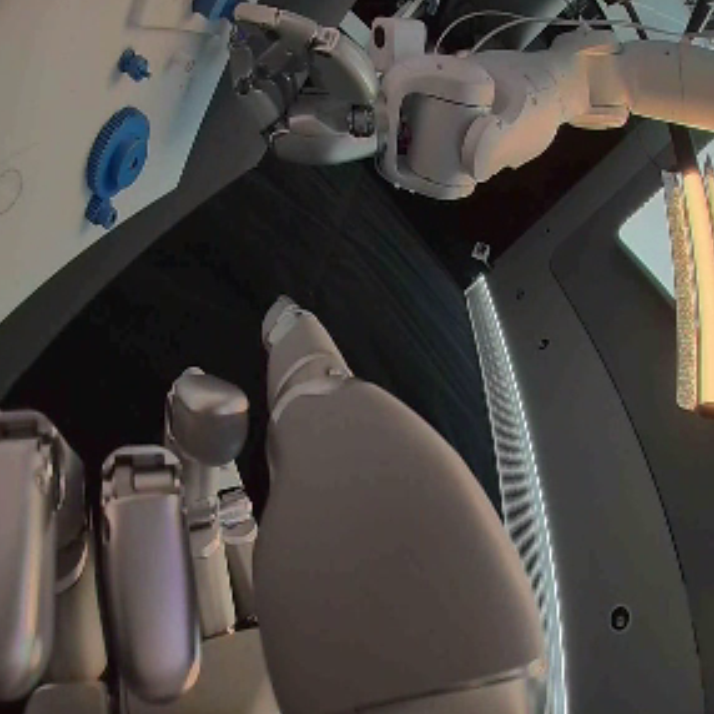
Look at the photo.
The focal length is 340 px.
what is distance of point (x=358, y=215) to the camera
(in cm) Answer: 208.3 centimetres from the camera.
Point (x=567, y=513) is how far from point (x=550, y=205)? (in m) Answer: My estimate is 2.173 metres.
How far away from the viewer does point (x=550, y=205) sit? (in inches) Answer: 104.6 inches from the camera.
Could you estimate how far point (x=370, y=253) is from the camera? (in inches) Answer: It's about 76.1 inches away.
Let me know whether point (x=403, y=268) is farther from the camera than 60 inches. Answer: yes
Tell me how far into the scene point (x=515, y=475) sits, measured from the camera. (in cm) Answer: About 168.4 centimetres.
